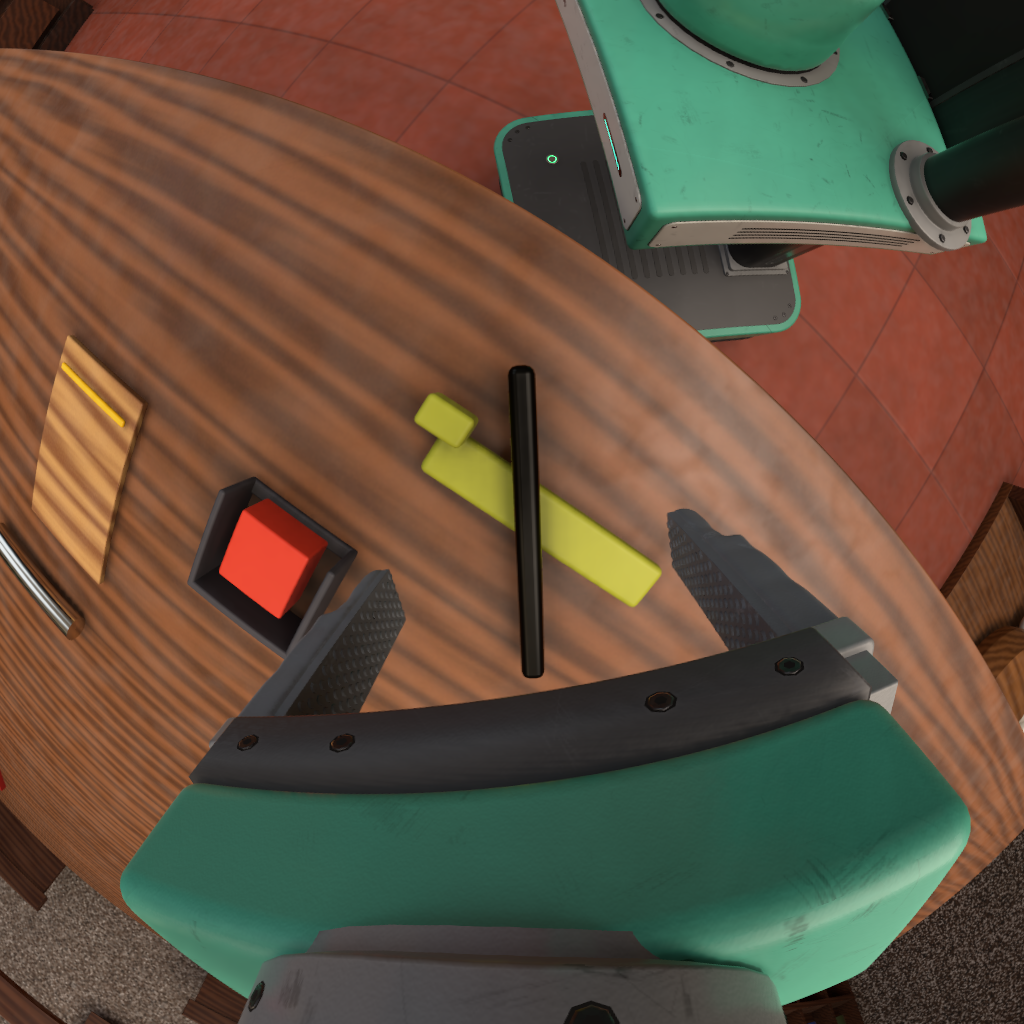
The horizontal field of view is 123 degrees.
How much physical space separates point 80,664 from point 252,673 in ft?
0.86

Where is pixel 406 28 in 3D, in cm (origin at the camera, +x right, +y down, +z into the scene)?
(-27.8, -127.6, 76.8)

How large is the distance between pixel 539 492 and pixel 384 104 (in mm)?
1208

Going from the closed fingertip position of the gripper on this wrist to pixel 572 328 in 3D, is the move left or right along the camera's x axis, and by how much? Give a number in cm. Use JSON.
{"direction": "right", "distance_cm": 2.5}

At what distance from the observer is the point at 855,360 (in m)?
0.95

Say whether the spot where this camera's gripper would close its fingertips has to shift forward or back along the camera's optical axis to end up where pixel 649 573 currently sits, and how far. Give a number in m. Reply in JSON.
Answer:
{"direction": "forward", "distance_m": 0.081}

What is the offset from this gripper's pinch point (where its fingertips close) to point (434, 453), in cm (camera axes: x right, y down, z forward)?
(-4.9, -5.4, 6.9)

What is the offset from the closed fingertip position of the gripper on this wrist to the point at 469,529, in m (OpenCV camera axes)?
(-0.032, -0.012, 0.092)

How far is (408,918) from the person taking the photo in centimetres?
3.5

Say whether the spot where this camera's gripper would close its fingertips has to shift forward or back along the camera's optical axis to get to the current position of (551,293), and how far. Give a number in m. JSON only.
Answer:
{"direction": "forward", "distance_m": 0.054}

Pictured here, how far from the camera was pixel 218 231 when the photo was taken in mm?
232

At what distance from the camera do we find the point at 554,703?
0.226ft

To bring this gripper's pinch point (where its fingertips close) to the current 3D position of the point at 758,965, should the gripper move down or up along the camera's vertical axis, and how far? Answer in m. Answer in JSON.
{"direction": "down", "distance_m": 0.024}

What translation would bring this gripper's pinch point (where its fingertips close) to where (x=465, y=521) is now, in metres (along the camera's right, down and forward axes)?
(-0.034, -0.017, 0.091)

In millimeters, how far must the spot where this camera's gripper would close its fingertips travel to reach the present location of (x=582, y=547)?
85

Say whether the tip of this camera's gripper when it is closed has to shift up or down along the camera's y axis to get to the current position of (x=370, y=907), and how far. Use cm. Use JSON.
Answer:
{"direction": "down", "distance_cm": 2.0}

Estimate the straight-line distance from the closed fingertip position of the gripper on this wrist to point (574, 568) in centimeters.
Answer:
8.8

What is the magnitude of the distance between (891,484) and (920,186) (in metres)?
1.15

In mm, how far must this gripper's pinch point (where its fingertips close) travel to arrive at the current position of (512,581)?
101

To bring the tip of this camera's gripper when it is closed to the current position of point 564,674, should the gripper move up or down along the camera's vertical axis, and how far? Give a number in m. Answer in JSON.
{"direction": "down", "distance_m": 0.084}
